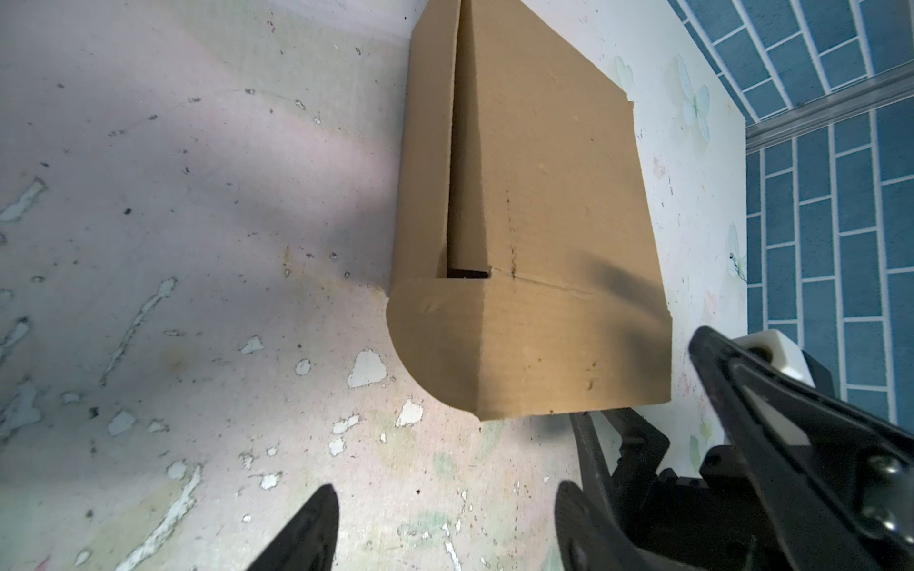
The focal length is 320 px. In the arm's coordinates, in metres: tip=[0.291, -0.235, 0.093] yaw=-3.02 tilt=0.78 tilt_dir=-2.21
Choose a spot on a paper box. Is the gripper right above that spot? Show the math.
Paper box: pixel (544, 222)
Going straight down, the gripper lands at: (346, 430)
Error right in the image ≈ 0.067 m
Error up in the image ≈ 0.093 m
Image right, in the arm's axes = (cos(yaw), sin(yaw)) = (cos(-3.02), sin(-3.02)) = (-0.993, -0.121)
Image up, in the arm's axes = (-sin(yaw), cos(yaw)) = (0.121, -0.993)
Move = error right × image right + error up × image up = 0.067 × (-0.993, -0.121) + 0.093 × (0.121, -0.993) = (-0.055, -0.100) m
Target = tip + move = (0.291, -0.235) + (-0.055, -0.100) = (0.236, -0.335) m
Length of the move = √((-0.055)² + (-0.100)²) = 0.114 m
Lined up (within 0.02 m)? 0.114 ≥ 0.02, so no
